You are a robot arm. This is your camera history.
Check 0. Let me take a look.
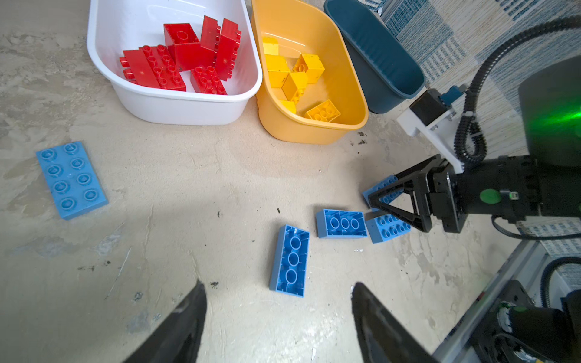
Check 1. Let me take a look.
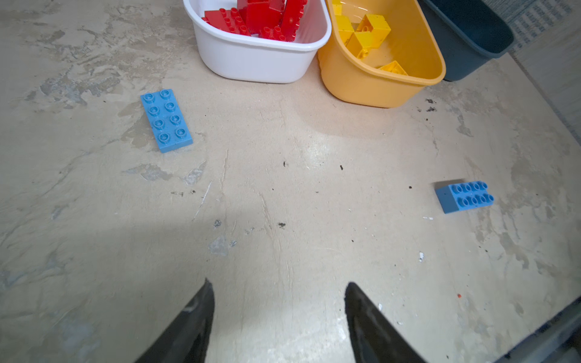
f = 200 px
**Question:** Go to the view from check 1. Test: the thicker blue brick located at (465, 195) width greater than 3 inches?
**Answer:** no

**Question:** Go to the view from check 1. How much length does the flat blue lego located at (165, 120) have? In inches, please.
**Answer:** approx. 2.6 inches

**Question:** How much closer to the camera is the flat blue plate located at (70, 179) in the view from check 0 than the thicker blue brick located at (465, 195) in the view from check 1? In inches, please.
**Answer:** 3.1 inches

